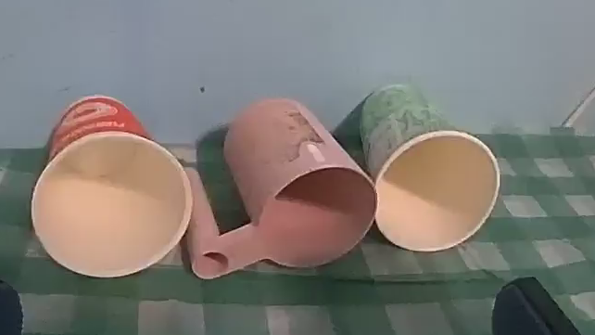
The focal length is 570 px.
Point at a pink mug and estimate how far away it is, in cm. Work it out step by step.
Pixel: (306, 198)
Edges: (267, 99), (286, 265)
Span in pixels = √((286 − 267)² + (265 − 99)²) = 167 px
Actual span ≈ 11.0 cm
Distance from the camera = focal length × actual span ÷ span in pixels = 570 × 11.0 ÷ 167 = 37.5 cm
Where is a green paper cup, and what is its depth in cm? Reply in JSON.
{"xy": [435, 176], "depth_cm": 39.4}
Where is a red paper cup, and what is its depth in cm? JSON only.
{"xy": [110, 201], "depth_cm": 36.1}
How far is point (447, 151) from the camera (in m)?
0.37
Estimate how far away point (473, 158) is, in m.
0.35
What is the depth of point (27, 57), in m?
0.39
